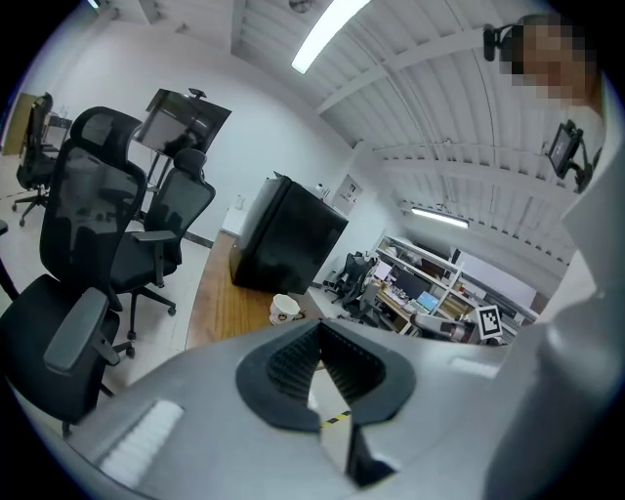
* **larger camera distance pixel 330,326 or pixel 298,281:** pixel 298,281
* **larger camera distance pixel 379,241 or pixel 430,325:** pixel 379,241
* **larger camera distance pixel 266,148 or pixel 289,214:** pixel 266,148
